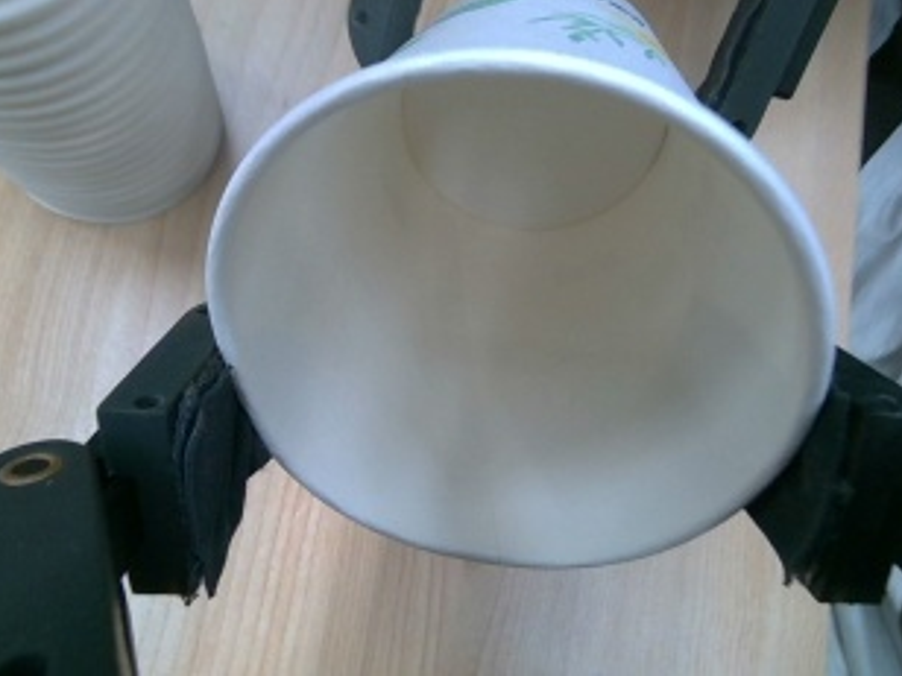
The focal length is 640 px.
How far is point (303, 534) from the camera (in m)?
0.198
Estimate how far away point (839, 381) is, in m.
0.070
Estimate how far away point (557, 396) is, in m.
0.101
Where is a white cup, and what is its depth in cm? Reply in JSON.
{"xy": [519, 288], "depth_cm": 11.8}
